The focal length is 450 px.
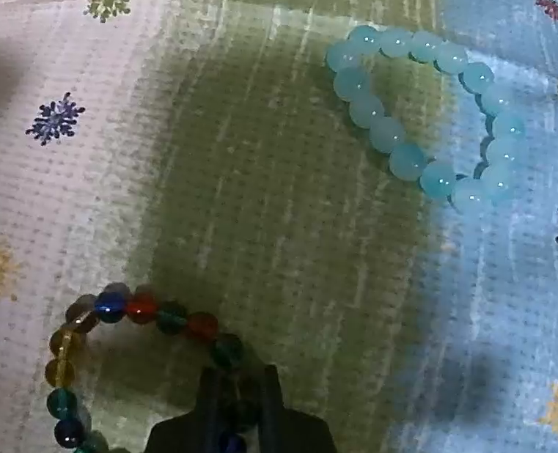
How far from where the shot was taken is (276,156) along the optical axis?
0.465ft

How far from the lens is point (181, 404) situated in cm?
11.9

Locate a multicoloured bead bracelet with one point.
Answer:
(121, 308)

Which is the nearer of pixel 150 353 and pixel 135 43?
pixel 150 353

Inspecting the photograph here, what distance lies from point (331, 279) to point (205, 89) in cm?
7.7

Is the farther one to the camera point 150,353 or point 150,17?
point 150,17

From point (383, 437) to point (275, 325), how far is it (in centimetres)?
4.5

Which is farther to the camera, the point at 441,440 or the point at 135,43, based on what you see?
the point at 135,43

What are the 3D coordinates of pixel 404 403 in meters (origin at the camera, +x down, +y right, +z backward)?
(0.049, 0.036, -0.117)

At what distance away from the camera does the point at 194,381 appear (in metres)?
0.12

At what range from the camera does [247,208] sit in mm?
136

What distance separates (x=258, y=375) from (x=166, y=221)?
0.05 meters

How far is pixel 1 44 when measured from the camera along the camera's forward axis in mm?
164

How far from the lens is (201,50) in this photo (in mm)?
156

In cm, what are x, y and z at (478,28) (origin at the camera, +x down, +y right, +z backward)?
(-8.2, 8.2, -16.0)

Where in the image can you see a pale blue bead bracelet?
(425,58)

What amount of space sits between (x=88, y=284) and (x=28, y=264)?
0.02 metres

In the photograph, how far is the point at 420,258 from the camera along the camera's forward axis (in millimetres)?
131

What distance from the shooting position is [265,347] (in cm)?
12.3
